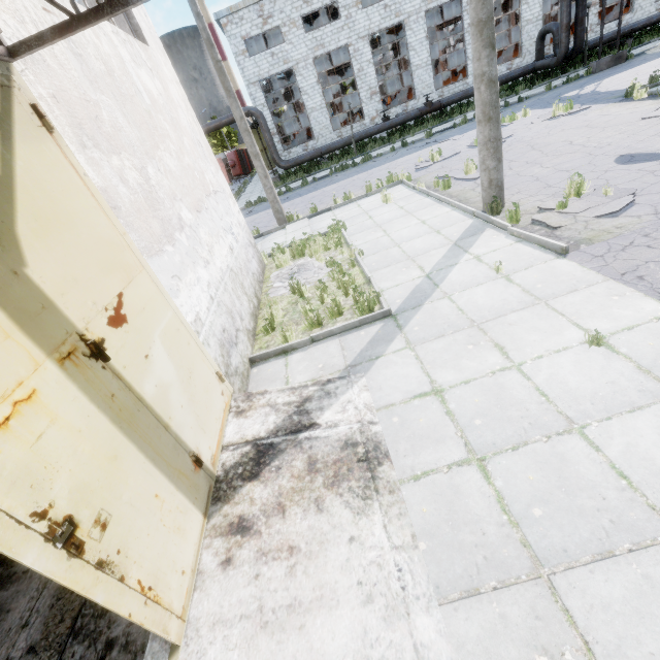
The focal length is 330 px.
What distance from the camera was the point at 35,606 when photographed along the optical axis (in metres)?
3.10

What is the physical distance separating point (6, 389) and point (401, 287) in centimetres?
580

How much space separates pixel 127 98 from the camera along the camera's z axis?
4.80 m

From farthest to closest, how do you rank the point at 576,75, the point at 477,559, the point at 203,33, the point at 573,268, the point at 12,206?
the point at 576,75 > the point at 203,33 > the point at 573,268 > the point at 477,559 > the point at 12,206

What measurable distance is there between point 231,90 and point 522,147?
411 inches

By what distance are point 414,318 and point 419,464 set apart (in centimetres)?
270

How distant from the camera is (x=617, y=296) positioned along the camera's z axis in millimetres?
4434

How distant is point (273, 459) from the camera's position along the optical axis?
3.76 metres

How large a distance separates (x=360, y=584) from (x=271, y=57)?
32402mm

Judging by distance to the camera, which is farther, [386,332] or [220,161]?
[220,161]

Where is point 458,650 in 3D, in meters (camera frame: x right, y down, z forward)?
(0.88, 2.19, 2.26)

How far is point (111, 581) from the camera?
6.89 ft

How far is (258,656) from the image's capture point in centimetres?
236

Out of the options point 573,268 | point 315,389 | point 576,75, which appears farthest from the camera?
point 576,75

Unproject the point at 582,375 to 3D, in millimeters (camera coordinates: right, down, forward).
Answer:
(2783, 507, 3643)

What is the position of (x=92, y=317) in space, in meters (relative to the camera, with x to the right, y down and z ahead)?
(-1.94, -0.11, 2.70)

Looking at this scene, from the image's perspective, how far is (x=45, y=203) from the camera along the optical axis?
2.63 metres

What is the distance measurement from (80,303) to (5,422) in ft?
3.60

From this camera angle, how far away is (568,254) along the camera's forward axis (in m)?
5.58

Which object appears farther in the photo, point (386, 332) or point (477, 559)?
point (386, 332)

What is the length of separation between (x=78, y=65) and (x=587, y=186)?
9334mm

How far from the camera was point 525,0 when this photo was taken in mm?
25156
